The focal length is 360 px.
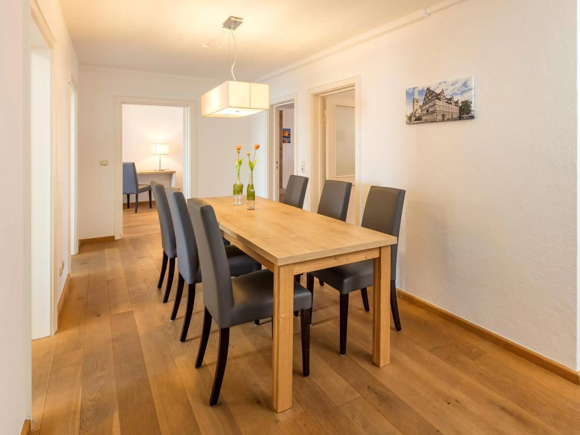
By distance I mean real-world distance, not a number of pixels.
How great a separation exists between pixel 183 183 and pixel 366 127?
369cm

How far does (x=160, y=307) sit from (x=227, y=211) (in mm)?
930

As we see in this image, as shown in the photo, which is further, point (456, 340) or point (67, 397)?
point (456, 340)

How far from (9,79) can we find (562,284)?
270 centimetres

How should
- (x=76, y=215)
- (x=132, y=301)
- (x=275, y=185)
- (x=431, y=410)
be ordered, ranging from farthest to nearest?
(x=275, y=185) > (x=76, y=215) > (x=132, y=301) > (x=431, y=410)

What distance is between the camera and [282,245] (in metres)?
1.85

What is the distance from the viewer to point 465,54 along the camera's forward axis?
8.03 feet

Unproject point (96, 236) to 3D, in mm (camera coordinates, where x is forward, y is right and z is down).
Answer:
(4997, -2657, 255)

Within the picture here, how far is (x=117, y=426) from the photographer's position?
161 centimetres

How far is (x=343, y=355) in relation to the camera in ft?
7.19

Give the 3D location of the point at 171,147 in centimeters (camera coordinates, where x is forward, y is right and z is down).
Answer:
(857, -278, -165)

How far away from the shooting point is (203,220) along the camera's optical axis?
5.60 ft

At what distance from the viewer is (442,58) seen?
8.56ft

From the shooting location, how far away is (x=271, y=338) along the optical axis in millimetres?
2412

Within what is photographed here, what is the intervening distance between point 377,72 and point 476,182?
4.67 ft

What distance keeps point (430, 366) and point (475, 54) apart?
2.01 metres

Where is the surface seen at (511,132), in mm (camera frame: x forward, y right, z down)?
(2187, 1353, -519)

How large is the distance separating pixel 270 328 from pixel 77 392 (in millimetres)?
1189

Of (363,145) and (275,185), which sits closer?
(363,145)

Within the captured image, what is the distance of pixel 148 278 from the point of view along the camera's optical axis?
3552 millimetres

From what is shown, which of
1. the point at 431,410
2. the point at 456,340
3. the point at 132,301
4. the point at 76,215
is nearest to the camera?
the point at 431,410

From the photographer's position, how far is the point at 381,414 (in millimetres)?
1687
